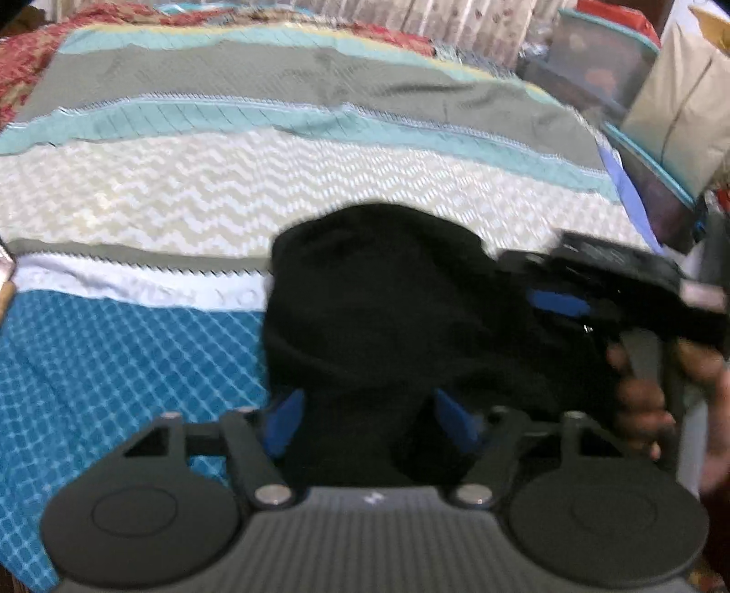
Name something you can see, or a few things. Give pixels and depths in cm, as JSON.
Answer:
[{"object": "patterned bedspread", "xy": [137, 356], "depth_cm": 18.2}]

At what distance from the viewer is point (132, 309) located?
7.87 inches

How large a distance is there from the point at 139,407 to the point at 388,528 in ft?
0.60

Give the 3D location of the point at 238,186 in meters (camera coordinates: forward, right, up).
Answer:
(0.324, -0.144, 0.133)

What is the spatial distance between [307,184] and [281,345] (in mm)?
248

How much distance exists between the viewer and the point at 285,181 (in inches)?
13.98

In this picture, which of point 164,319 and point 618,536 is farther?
point 164,319

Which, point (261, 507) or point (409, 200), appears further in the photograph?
point (409, 200)

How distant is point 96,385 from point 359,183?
1.125 feet

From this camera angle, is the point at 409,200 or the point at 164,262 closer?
the point at 164,262

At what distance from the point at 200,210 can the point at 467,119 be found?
0.51 meters

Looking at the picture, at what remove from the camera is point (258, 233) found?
0.946ft

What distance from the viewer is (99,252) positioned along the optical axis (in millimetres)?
211

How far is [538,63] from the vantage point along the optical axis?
3.112 ft

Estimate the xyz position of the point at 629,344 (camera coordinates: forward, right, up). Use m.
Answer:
(0.163, 0.155, -0.020)

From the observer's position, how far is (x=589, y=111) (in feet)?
2.51

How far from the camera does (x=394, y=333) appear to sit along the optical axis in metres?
0.17

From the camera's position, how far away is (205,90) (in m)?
0.41
